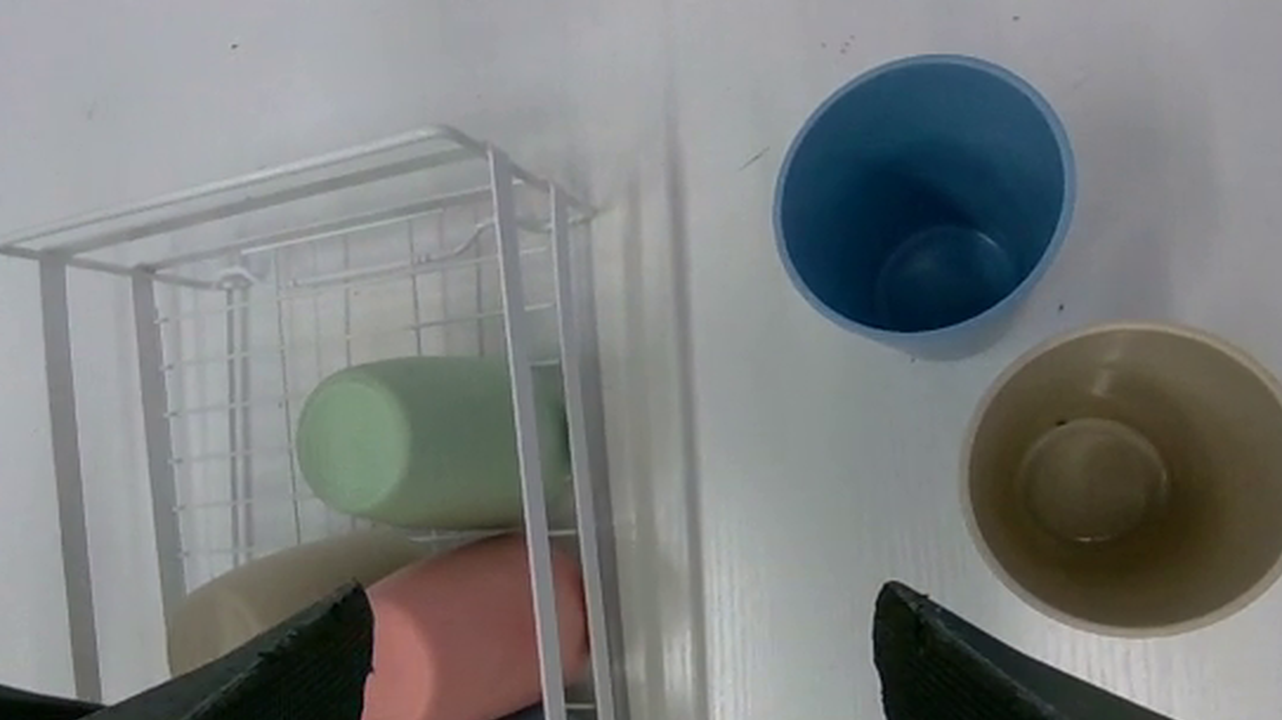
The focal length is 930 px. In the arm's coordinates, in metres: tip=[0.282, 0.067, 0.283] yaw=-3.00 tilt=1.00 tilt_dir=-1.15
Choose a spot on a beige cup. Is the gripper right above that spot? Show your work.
Beige cup: at (1139, 475)
Going straight down, the gripper lands at: (872, 562)
Error right in the picture ≈ 0.105 m
Error up in the picture ≈ 0.035 m
Picture right, in the arm's axes = (cos(yaw), sin(yaw)) = (cos(-3.00), sin(-3.00)) = (-0.990, -0.141)
Picture up, in the arm's axes = (-sin(yaw), cos(yaw)) = (0.141, -0.990)
Move = error right * picture right + error up * picture up = 0.105 * (-0.990, -0.141) + 0.035 * (0.141, -0.990) = (-0.099, -0.049) m
Goal = tip + move = (0.282, 0.067) + (-0.099, -0.049) = (0.183, 0.018) m
Distance to move = sqrt((-0.099)^2 + (-0.049)^2) = 0.110 m
Lined up (within 0.02 m)? 0.110 >= 0.02, so no
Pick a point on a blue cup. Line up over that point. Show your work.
Blue cup: at (924, 192)
Going straight down, the gripper lands at: (872, 562)
Error right in the picture ≈ 0.030 m
Error up in the picture ≈ 0.146 m
Picture right, in the arm's axes = (cos(yaw), sin(yaw)) = (cos(-3.00), sin(-3.00)) = (-0.990, -0.141)
Picture up, in the arm's axes = (-sin(yaw), cos(yaw)) = (0.141, -0.990)
Move = error right * picture right + error up * picture up = 0.030 * (-0.990, -0.141) + 0.146 * (0.141, -0.990) = (-0.009, -0.149) m
Goal = tip + move = (0.282, 0.067) + (-0.009, -0.149) = (0.273, -0.082) m
Distance to move = sqrt((-0.009)^2 + (-0.149)^2) = 0.149 m
Lined up already (within 0.02 m)? 0.149 >= 0.02, so no
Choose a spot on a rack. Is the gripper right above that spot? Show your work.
Rack: at (586, 494)
Going straight down, the gripper lands at: (872, 562)
Error right in the picture ≈ -0.117 m
Error up in the picture ≈ 0.031 m
Picture right, in the arm's axes = (cos(yaw), sin(yaw)) = (cos(-3.00), sin(-3.00)) = (-0.990, -0.141)
Picture up, in the arm's axes = (-sin(yaw), cos(yaw)) = (0.141, -0.990)
Move = error right * picture right + error up * picture up = -0.117 * (-0.990, -0.141) + 0.031 * (0.141, -0.990) = (0.120, -0.014) m
Goal = tip + move = (0.282, 0.067) + (0.120, -0.014) = (0.402, 0.053) m
Distance to move = sqrt(0.120^2 + (-0.014)^2) = 0.121 m
Lined up (within 0.02 m)? 0.121 >= 0.02, so no
